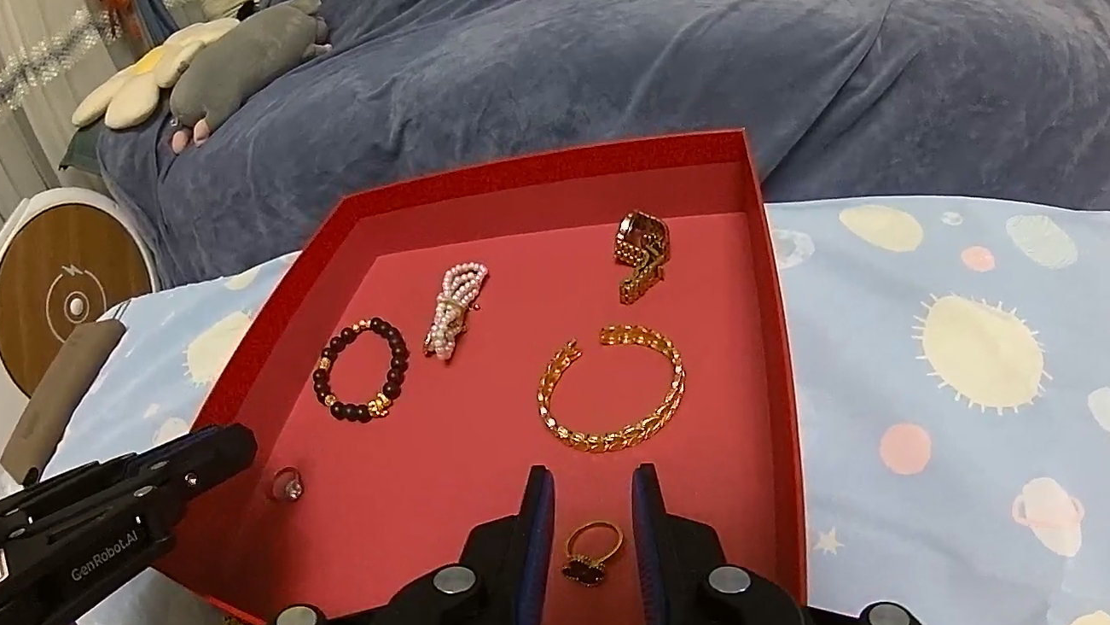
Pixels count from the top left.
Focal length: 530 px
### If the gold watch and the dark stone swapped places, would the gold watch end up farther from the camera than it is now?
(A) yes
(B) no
B

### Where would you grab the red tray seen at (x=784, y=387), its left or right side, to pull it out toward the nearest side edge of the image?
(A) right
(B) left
A

